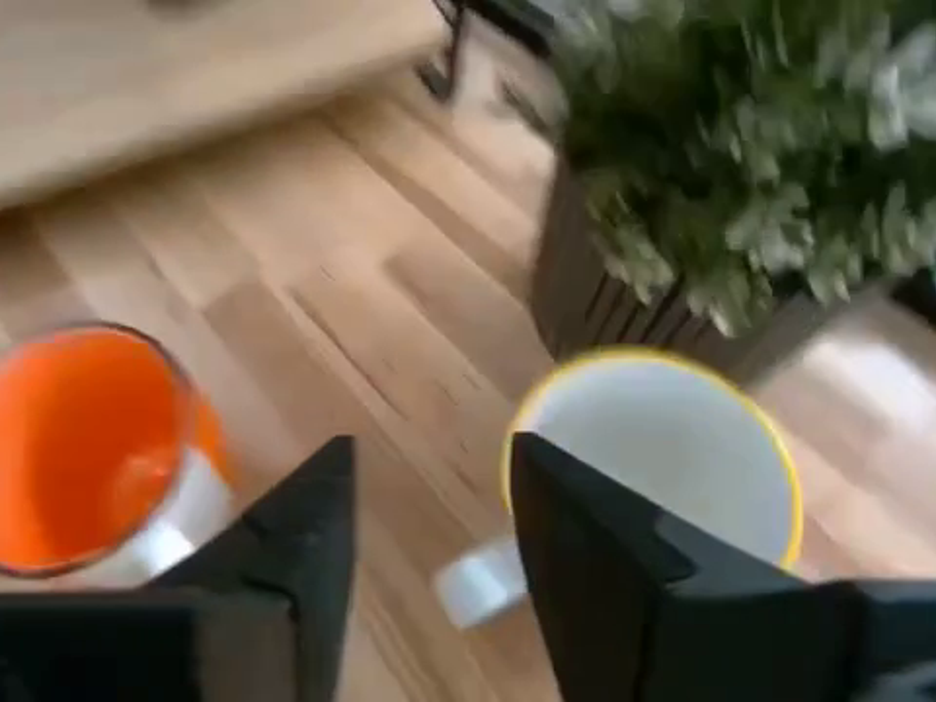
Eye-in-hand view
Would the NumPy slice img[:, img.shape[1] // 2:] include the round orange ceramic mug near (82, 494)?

no

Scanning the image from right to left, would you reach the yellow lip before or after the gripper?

before

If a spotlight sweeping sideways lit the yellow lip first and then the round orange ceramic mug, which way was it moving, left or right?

left

